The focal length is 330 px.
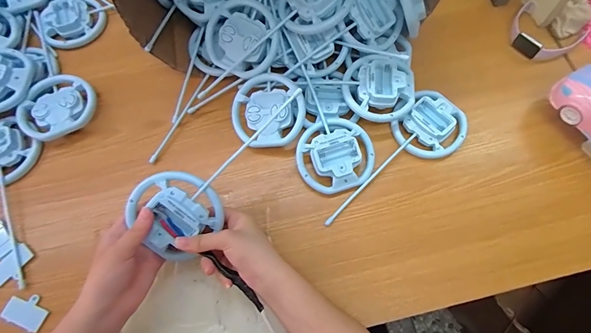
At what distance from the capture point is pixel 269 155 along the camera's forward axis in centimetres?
45.4

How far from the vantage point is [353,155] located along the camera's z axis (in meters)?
0.418

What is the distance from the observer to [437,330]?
3.174 ft

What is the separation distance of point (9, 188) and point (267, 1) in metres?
0.426

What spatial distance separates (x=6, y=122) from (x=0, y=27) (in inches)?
6.19

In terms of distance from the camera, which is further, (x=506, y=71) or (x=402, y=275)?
(x=506, y=71)

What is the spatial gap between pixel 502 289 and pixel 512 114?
249 millimetres

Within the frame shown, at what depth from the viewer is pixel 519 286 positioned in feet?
1.229

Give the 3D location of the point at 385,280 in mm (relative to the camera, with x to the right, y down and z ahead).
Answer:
(112, 141, 389)

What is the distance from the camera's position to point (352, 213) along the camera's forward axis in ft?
1.369

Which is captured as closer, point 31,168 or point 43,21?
point 31,168

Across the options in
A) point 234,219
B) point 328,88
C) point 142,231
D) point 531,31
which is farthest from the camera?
point 531,31

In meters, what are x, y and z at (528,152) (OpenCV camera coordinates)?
(0.329, -0.020, 0.433)

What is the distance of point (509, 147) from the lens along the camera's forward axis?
0.437 meters

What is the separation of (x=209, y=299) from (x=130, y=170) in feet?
0.667

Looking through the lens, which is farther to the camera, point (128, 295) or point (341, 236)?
point (341, 236)

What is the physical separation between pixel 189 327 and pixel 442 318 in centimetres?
88.5

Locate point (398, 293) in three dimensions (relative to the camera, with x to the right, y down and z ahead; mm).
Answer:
(126, 155, 383)

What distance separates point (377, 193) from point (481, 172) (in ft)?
0.487

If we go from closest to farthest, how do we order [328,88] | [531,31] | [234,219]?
[234,219]
[328,88]
[531,31]

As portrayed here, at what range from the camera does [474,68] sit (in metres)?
0.483

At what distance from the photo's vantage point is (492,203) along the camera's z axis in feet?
1.355

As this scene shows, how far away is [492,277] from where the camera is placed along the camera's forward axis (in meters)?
0.378
